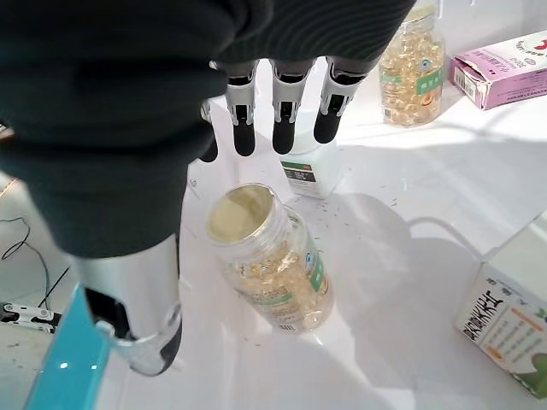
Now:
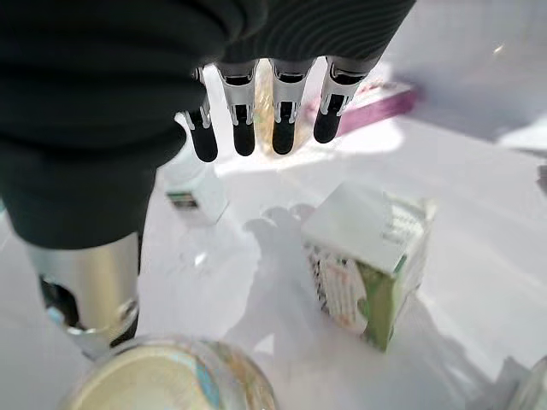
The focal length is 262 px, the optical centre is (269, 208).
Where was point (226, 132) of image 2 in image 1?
hidden
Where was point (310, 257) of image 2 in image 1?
[484, 293]
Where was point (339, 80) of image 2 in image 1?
on the gripper
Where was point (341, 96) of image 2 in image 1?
on the gripper
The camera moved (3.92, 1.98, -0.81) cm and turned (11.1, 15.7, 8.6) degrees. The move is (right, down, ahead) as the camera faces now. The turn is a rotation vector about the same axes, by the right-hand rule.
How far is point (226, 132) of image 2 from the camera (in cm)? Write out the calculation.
Match in image 1: hidden, so can't triangulate
Depth by eye ~ 33.8 cm
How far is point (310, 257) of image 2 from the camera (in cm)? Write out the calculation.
Match in image 1: (484, 293)
Lens distortion: small
Without the rotation = (484, 293) rotated by (-11.1, -15.7, -8.6) degrees = (405, 307)
Disparity in x = 405 - 310 = 95 px
Pixels from centre = 405 - 269 = 136 px
Depth = (focal length * move right - pixels from centre * move ahead) / disparity = (262 * 3.92 - 136 * (-0.81)) / 95 = (1027.04 - (-110.16)) / 95 = 1137.2 / 95 = 12.0 cm
